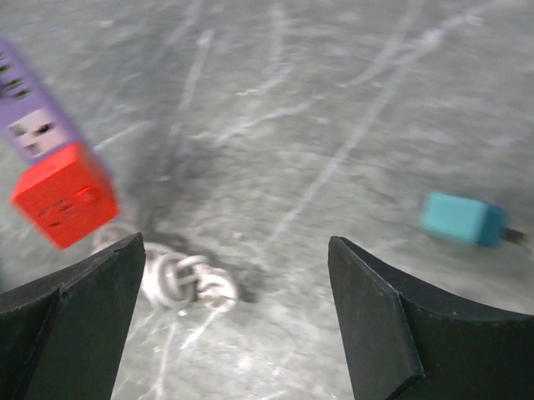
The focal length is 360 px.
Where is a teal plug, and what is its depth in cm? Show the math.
Position in the image: (461, 220)
Opposite edges: (470, 243), (479, 200)
Apparent size = √((479 − 470)² + (243 − 200)²) = 44 px
Physical size ≈ 2.7 cm
Depth = focal length × physical size ÷ apparent size = 360 × 2.7 ÷ 44 = 22.1 cm
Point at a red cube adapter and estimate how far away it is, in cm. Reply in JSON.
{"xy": [63, 197], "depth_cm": 28.1}
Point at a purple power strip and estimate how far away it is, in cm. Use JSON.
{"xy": [29, 117], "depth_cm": 30.4}
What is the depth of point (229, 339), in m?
0.33
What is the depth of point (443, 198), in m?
0.24
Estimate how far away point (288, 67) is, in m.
0.35
